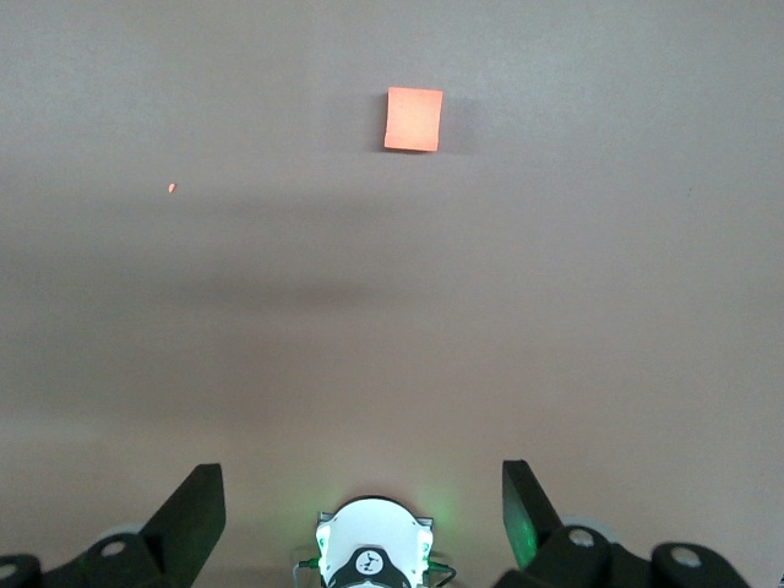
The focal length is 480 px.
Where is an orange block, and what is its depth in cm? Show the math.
Location: (414, 109)
Edges: (411, 150), (416, 89)
Size in the image = √((416 - 411)² + (150 - 89)²) = 61 px
True size ≈ 6.4 cm
Distance = focal length × true size / size in the image = 480 × 6.4 / 61 = 50.4 cm
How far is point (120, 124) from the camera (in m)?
0.593
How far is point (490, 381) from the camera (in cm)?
68.9
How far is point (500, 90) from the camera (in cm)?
56.2
